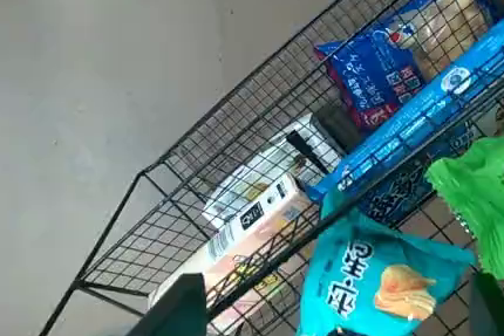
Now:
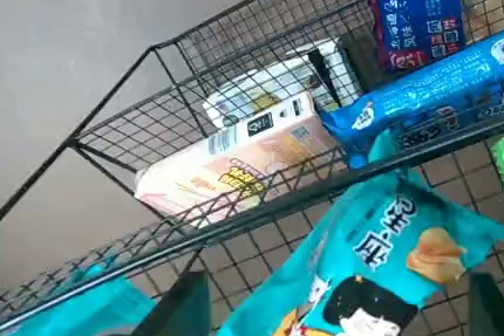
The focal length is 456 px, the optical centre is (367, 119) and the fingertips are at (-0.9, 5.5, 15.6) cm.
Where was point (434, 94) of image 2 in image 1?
[402, 140]
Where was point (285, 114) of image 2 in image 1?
[272, 199]
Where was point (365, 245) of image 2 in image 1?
[333, 296]
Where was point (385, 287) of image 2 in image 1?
[364, 333]
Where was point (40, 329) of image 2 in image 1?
out of view
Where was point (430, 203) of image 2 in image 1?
[390, 242]
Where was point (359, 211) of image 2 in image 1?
[320, 265]
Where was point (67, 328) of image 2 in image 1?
out of view
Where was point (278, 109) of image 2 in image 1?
[265, 196]
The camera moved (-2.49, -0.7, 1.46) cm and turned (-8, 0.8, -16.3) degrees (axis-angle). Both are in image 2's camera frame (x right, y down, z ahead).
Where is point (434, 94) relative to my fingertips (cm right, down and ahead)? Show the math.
Same point in image 1: (402, 140)
Lens distortion: small
Without the rotation = (402, 140) rotated by (8, -0.8, 16.3) degrees = (397, 85)
Shift in x = 397 - 434 = -37 px
Pixels from centre = 397 - 367 = 30 px
Depth = (focal length * move right - pixels from centre * move ahead) / shift = (456 * (-2.49) - 30 * 1.46) / (-37) = (-1135.44 - 43.8) / (-37) = -1179.24 / (-37) = 31.9 cm
Right of the camera = (x - centre x) * depth / focal length = (434 - 367) * 31.9 / 456 = 4.7 cm
Down from the camera = (y - centre y) * depth / focal length = (94 - 119) * 31.9 / 456 = -1.7 cm
Offset = (right, down, depth) - fingertips = (4.7, -1.7, 31.9) - (-0.9, 5.5, 15.6) = (5.6, -7.2, 16.3) cm
Would closing now pinch that exact spot? no
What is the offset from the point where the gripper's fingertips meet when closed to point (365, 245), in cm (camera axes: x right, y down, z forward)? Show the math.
Same point in image 1: (333, 296)
Lens distortion: small
Without the rotation = (333, 296) rotated by (8, -0.8, 16.3) degrees = (290, 211)
Shift in x = 290 - 365 = -75 px
Pixels from centre = 290 - 367 = -77 px
Depth = (focal length * move right - pixels from centre * move ahead) / shift = (456 * (-2.49) - (-77) * 1.46) / (-75) = (-1135.44 - (-112.42)) / (-75) = -1023.02 / (-75) = 13.6 cm
Right of the camera = (x - centre x) * depth / focal length = (365 - 367) * 13.6 / 456 = -0.1 cm
Down from the camera = (y - centre y) * depth / focal length = (245 - 119) * 13.6 / 456 = 3.8 cm
Offset = (right, down, depth) - fingertips = (-0.1, 3.8, 13.6) - (-0.9, 5.5, 15.6) = (0.8, -1.7, -2.0) cm
Would closing now pinch that exact spot? no
